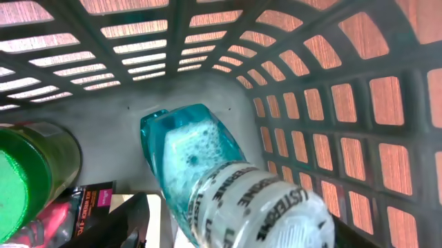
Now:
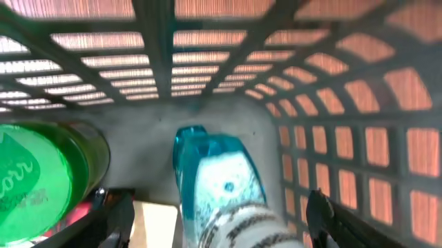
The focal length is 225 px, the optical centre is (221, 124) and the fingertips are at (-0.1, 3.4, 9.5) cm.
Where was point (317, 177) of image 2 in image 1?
[294, 145]
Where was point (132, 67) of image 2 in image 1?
[64, 49]
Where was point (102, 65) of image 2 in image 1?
[24, 50]
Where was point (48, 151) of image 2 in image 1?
out of view
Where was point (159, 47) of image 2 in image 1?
[80, 22]
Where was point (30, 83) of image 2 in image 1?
out of view
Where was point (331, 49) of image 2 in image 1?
[277, 4]
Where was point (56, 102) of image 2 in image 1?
[7, 103]
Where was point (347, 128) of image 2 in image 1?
[314, 90]
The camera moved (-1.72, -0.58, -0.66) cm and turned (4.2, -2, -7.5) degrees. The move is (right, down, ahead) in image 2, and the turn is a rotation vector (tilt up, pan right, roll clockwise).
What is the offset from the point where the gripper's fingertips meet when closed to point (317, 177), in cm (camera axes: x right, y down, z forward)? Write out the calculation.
In image 1: (294, 145)
Lens distortion: small
Corrected for the turn = (294, 145) rotated by (-4.2, 2, 7.5) degrees = (299, 172)
Disparity in x = 299 - 317 = -18 px
Pixels from centre = 299 - 221 = 78 px
Depth = (focal length · move right - pixels from centre · move ahead) / disparity = (225 · (-1.72) - 78 · (-0.66)) / (-18) = (-387 - (-51.48)) / (-18) = -335.52 / (-18) = 18.6 cm
Right of the camera = (x - centre x) · depth / focal length = (317 - 221) · 18.6 / 225 = 7.9 cm
Down from the camera = (y - centre y) · depth / focal length = (177 - 124) · 18.6 / 225 = 4.4 cm
From the fingertips = (right, down, depth) - fingertips = (7.9, 4.4, 18.6) - (-0.1, 3.4, 9.5) = (8.0, 1.0, 9.1) cm
Between the fingers? no
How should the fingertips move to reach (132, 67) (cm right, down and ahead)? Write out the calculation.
In image 1: (64, 49)
Lens distortion: small
Corrected for the turn = (64, 49) rotated by (-4.2, 2, 7.5) degrees = (88, 50)
Disparity in x = 88 - 132 = -44 px
Pixels from centre = 88 - 221 = -133 px
Depth = (focal length · move right - pixels from centre · move ahead) / disparity = (225 · (-1.72) - (-133) · (-0.66)) / (-44) = (-387 - 87.78) / (-44) = -474.78 / (-44) = 10.8 cm
Right of the camera = (x - centre x) · depth / focal length = (132 - 221) · 10.8 / 225 = -4.3 cm
Down from the camera = (y - centre y) · depth / focal length = (67 - 124) · 10.8 / 225 = -2.7 cm
From the fingertips = (right, down, depth) - fingertips = (-4.3, -2.7, 10.8) - (-0.1, 3.4, 9.5) = (-4.2, -6.1, 1.3) cm
Between the fingers? no
